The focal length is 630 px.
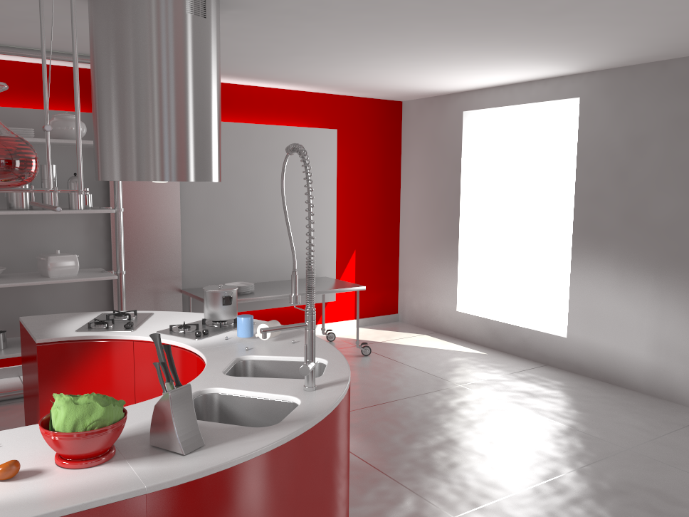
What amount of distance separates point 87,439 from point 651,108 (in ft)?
15.4

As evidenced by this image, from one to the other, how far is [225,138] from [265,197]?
0.68 m

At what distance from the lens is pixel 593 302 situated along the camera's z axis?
17.6 feet

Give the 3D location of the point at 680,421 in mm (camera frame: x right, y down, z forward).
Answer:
(2390, 1156, 4465)

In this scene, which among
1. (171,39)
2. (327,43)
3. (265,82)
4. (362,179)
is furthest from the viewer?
(362,179)

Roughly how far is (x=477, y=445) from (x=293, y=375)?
174 centimetres

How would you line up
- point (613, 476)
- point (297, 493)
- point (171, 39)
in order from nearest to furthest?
point (297, 493) → point (171, 39) → point (613, 476)

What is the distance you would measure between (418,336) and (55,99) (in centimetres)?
420

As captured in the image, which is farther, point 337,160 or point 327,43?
point 337,160

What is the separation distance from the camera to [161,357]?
1852 millimetres

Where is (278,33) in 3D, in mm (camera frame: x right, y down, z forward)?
(-421, -1441, 4046)

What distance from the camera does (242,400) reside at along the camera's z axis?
7.75 feet

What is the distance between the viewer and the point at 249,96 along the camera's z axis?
6269 millimetres

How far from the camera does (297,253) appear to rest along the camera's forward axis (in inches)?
253

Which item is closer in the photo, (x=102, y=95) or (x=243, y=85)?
(x=102, y=95)

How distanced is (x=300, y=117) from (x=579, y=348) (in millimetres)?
3557

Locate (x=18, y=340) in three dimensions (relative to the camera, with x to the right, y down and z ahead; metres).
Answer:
(-2.53, 0.64, 4.90)

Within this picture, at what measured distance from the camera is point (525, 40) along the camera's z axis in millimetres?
4161

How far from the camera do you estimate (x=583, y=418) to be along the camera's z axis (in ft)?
14.8

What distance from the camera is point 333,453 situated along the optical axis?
225 centimetres

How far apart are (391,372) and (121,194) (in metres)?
2.72

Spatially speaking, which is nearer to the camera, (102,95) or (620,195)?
(102,95)

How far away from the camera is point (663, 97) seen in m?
4.78
